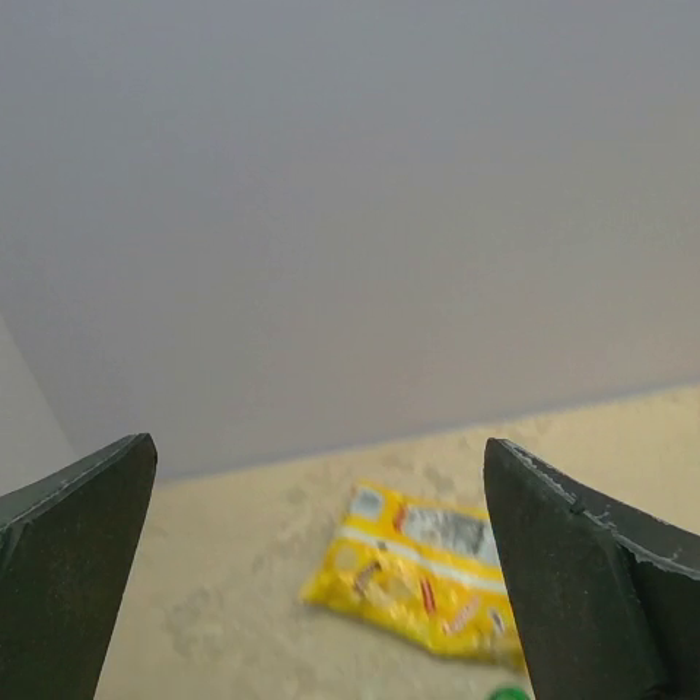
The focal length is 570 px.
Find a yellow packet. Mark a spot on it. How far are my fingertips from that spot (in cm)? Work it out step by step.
Where the fingertips would meet: pixel (316, 448), depth ≈ 14.8 cm
Yellow packet: pixel (411, 568), depth ≈ 58.2 cm
Forward = object depth − fingertip depth = 58.2 − 14.8 = 43.4 cm
Right of the fingertips ≈ 7.4 cm
Down from the fingertips ≈ 19.5 cm
Total distance = √(forward² + right² + down²) = √(43.4² + 7.4² + 19.5²) = 48.2 cm
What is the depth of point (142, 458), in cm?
14.1
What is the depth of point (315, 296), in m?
0.622
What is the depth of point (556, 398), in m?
0.763
